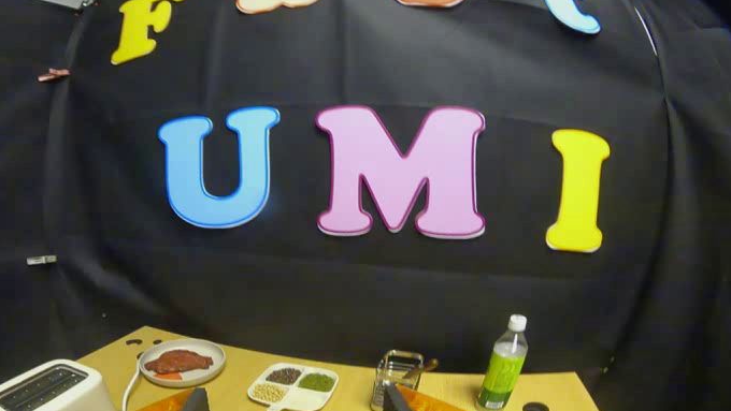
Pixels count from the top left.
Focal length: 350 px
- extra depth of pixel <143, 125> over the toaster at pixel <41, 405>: 0.590 m
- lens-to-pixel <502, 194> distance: 0.679 m
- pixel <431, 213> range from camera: 0.700 m
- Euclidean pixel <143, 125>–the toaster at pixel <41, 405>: 0.820 m
